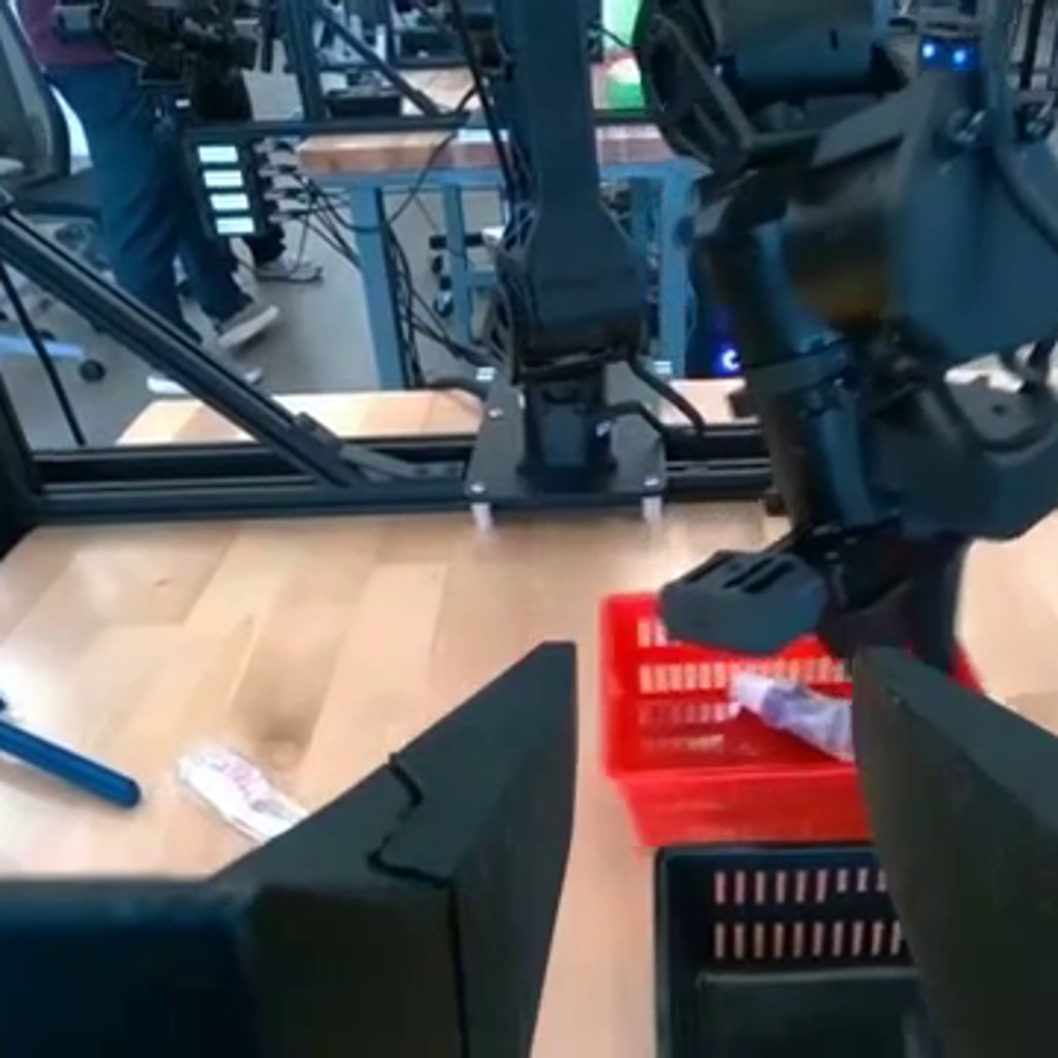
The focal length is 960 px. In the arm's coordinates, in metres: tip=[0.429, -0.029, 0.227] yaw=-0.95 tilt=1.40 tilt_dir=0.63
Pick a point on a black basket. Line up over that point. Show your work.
Black basket: pixel (780, 950)
Where the gripper would land: below the picture
Gap right in the picture ≈ 0.030 m
Gap up in the picture ≈ 0.128 m
Picture right, in the arm's axes = (cos(yaw), sin(yaw)) = (cos(-0.95), sin(-0.95)) = (0.582, -0.813)
Picture up, in the arm's axes = (-sin(yaw), cos(yaw)) = (0.813, 0.582)
Move = gap right * picture right + gap up * picture up = 0.030 * (0.582, -0.813) + 0.128 * (0.813, 0.582) = (0.122, 0.050) m
Goal = tip + move = (0.429, -0.029) + (0.122, 0.050) = (0.551, 0.021) m
Length of the move = sqrt(0.122^2 + 0.050^2) = 0.132 m
Already lined up (within 0.02 m)? 0.132 >= 0.02, so no
